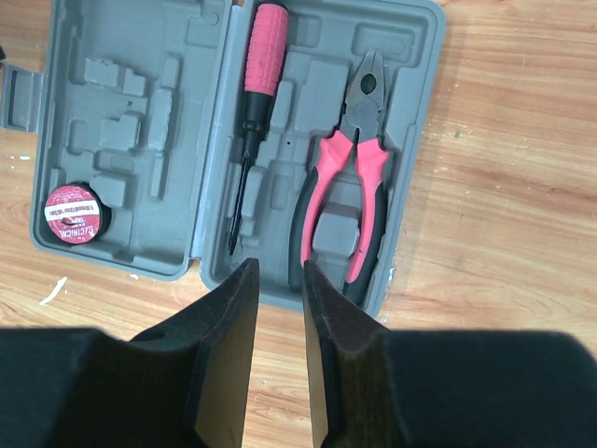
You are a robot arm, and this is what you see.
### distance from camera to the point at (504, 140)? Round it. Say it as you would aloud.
twenty-three centimetres

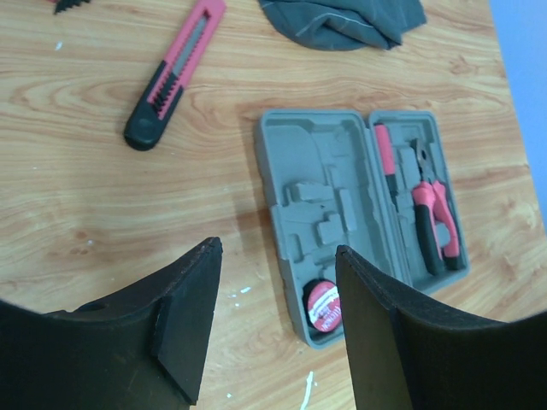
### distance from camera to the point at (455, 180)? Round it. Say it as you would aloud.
forty-five centimetres

